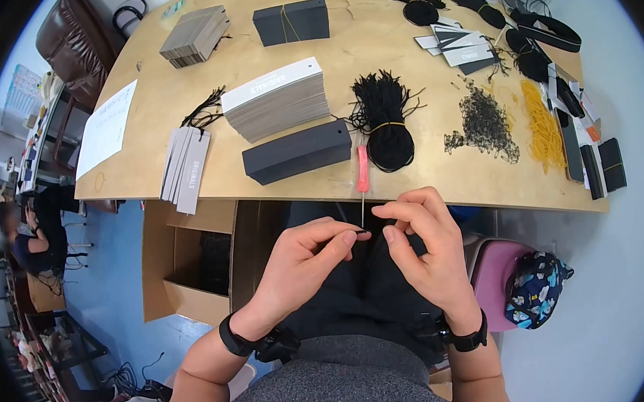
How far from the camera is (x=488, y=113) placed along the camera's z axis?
0.991ft

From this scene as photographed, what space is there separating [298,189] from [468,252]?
561 mm

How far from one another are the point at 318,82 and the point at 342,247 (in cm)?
19.3

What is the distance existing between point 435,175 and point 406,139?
0.06 m

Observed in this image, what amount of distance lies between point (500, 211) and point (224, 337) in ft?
3.75

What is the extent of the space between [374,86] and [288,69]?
14.2 cm

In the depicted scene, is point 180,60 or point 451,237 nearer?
point 451,237

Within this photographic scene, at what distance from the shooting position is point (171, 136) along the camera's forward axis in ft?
1.09

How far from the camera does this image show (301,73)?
244 millimetres

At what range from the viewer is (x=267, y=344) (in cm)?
24.4

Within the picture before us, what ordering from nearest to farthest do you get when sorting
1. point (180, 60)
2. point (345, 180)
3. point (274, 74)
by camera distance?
point (274, 74)
point (345, 180)
point (180, 60)

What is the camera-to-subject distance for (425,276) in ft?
0.64

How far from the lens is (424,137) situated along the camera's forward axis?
0.31 metres

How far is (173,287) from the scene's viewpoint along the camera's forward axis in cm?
64.7

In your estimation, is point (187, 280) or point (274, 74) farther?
point (187, 280)

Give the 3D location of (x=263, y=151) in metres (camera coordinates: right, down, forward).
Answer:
(-0.067, -0.058, 0.260)

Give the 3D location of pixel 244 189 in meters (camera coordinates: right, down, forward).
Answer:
(-0.111, -0.017, 0.322)

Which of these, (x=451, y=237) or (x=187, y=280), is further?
(x=187, y=280)

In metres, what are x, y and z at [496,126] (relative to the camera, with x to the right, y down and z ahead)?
(0.291, -0.131, 0.297)

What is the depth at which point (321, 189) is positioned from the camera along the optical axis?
31.2cm

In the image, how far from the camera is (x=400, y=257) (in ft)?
0.68

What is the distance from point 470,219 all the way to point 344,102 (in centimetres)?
82.0

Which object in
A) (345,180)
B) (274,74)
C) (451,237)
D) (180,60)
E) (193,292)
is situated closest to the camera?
(451,237)
